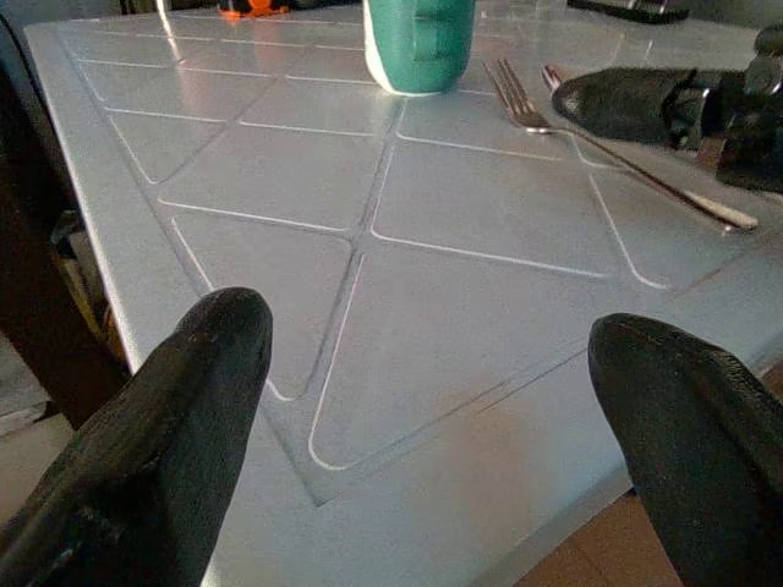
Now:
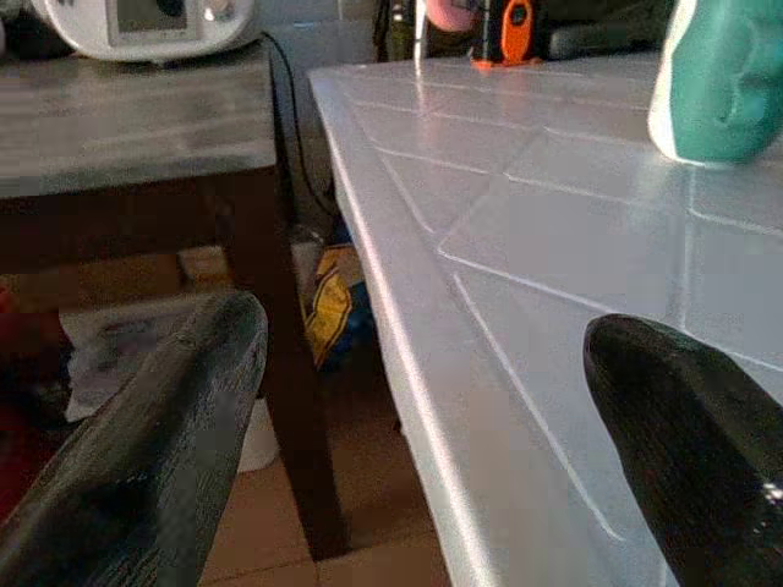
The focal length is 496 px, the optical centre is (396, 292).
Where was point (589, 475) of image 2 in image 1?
[269, 359]
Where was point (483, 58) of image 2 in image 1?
[230, 8]
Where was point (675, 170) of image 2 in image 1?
[392, 102]
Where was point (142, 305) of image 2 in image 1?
out of view
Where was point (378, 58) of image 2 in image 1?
[118, 10]
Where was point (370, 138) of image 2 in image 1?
[96, 97]
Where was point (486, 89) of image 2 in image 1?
[231, 41]
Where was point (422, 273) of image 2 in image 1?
[138, 222]
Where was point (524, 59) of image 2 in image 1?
[272, 8]
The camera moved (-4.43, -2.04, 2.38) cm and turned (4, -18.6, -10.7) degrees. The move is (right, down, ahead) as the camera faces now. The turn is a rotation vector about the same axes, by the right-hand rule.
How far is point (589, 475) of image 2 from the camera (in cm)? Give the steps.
In image 1: (269, 359)
Lens distortion: small
With the camera's turn undone = (269, 359) rotated by (-4, 18.6, 10.7) degrees = (418, 383)
Parallax in x = 418 − 589 = -171 px
Pixels from centre = 418 − 396 = 22 px
Depth = (focal length × move right − pixels from centre × move ahead) / parallax = (496 × (-4.43) − 22 × 2.38) / (-171) = (-2197.28 − 52.36) / (-171) = -2249.64 / (-171) = 13.2 cm
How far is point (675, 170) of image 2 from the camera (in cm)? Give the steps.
In image 1: (392, 102)
Lens distortion: small
With the camera's turn undone = (392, 102) rotated by (-4, 18.6, 10.7) degrees = (590, 148)
Parallax in x = 590 − 675 = -85 px
Pixels from centre = 590 − 396 = 194 px
Depth = (focal length × move right − pixels from centre × move ahead) / parallax = (496 × (-4.43) − 194 × 2.38) / (-85) = (-2197.28 − 461.72) / (-85) = -2659 / (-85) = 31.3 cm
